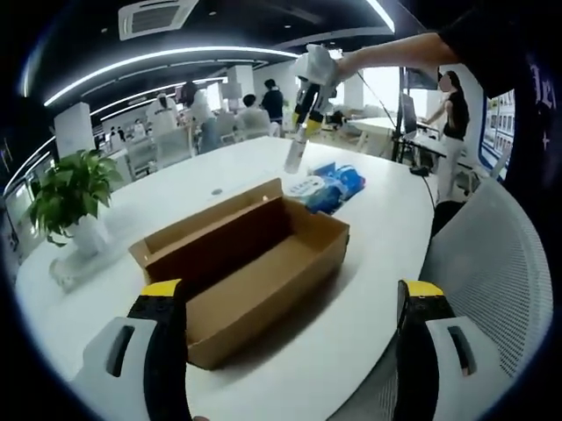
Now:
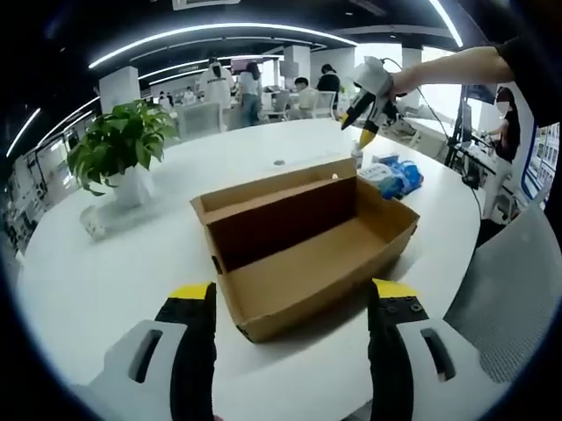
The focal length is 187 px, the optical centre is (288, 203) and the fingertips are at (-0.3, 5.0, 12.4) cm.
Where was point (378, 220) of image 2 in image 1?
[311, 234]
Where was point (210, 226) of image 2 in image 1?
[148, 268]
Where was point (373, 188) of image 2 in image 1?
[300, 204]
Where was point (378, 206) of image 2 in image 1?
[308, 221]
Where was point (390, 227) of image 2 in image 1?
[323, 240]
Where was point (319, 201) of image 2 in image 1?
[252, 224]
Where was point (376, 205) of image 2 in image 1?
[306, 221]
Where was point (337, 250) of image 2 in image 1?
[273, 268]
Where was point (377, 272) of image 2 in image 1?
[314, 285]
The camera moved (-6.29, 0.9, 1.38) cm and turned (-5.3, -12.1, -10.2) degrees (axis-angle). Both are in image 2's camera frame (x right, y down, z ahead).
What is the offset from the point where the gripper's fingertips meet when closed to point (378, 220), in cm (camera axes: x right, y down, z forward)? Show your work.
Same point in image 1: (311, 234)
Lens distortion: too large to triangulate
Depth: about 32.8 cm
Right of the camera: about 17.3 cm
Down from the camera: about 3.3 cm
Offset = (right, down, depth) - fingertips = (17.3, 3.3, 32.8) - (-0.3, 5.0, 12.4) = (17.6, -1.7, 20.4) cm
Between the fingers? no
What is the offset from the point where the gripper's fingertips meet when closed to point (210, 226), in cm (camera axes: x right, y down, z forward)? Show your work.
Same point in image 1: (148, 268)
Lens distortion: too large to triangulate
Depth: about 24.0 cm
Right of the camera: about -10.9 cm
Down from the camera: about 3.2 cm
Offset = (right, down, depth) - fingertips = (-10.9, 3.2, 24.0) - (-0.3, 5.0, 12.4) = (-10.6, -1.8, 11.6) cm
Between the fingers? no
